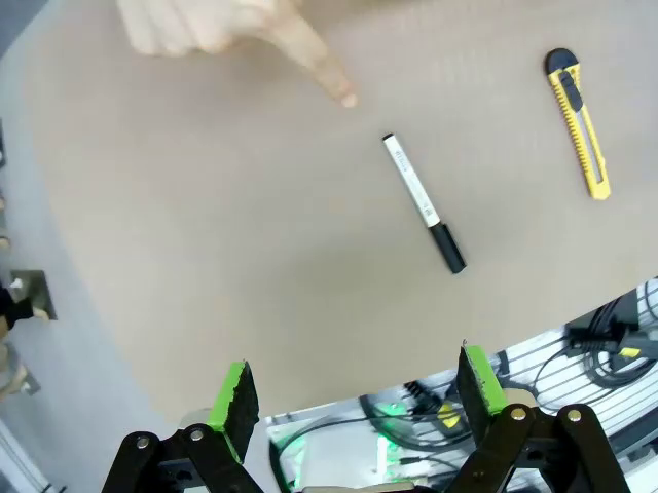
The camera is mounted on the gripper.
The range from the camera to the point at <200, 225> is 36 cm.
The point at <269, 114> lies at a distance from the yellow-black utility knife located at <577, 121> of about 28 cm.
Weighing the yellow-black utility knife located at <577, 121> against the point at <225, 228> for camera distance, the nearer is the yellow-black utility knife located at <577, 121>.
